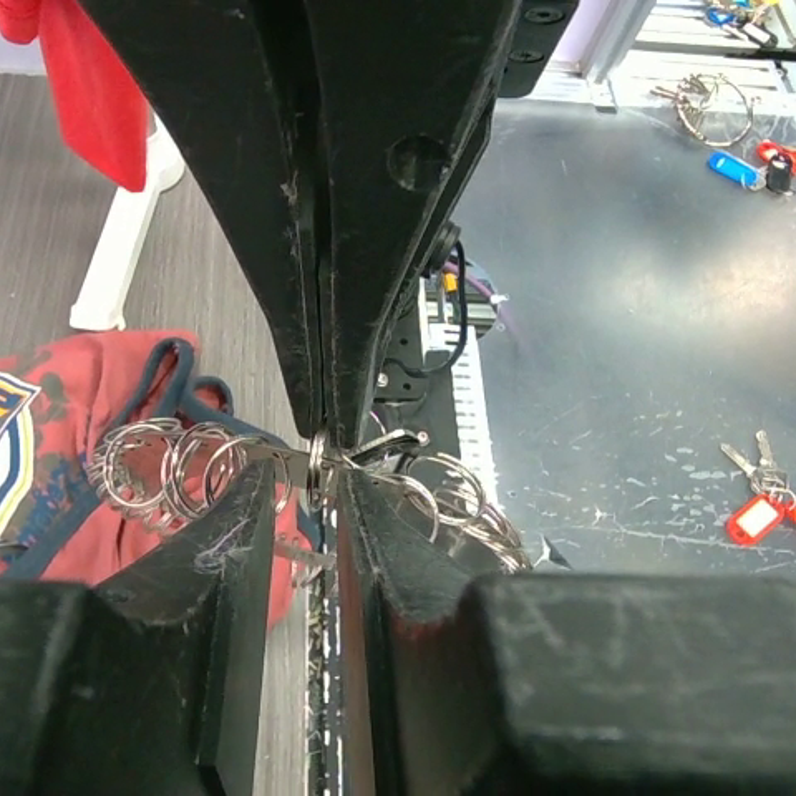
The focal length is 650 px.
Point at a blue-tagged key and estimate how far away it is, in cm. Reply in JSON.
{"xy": [727, 165], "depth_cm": 63.2}
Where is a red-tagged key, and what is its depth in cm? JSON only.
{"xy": [748, 526], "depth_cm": 47.0}
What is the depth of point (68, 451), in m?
0.415
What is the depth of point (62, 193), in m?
0.566
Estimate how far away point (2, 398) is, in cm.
43.0
